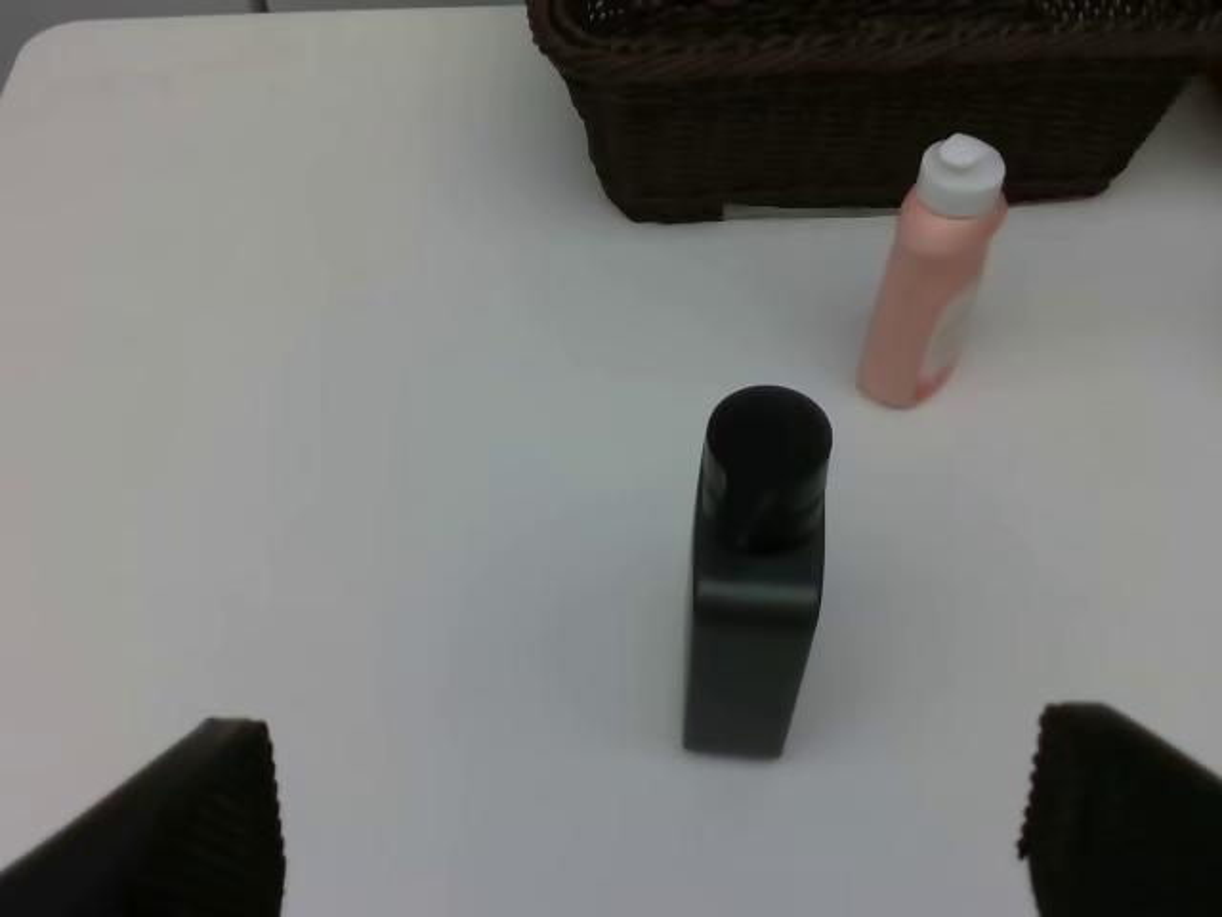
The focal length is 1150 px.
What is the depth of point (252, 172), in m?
0.557
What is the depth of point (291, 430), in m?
0.461
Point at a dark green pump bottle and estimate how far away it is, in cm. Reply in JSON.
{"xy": [762, 595], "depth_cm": 29.3}
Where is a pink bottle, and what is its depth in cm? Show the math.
Pixel: (930, 277)
Edge pixels: (888, 257), (978, 287)
Size in the image = sqrt((978 - 888)^2 + (287 - 257)^2) = 95 px
True size ≈ 3.3 cm
Distance = focal length * true size / size in the image = 1150 * 3.3 / 95 = 39.9 cm
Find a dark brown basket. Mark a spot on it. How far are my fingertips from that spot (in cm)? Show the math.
Where the fingertips would meet: pixel (652, 746), depth ≈ 12.4 cm
Dark brown basket: pixel (860, 134), depth ≈ 48.9 cm
Forward = object depth - fingertip depth = 48.9 - 12.4 = 36.5 cm
Right of the fingertips ≈ 9.7 cm
Down from the fingertips ≈ -16.9 cm
Total distance = sqrt(forward^2 + right^2 + down^2) = sqrt(36.5^2 + 9.7^2 + (-16.9)^2) = 41.4 cm
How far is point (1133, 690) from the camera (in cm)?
39.3
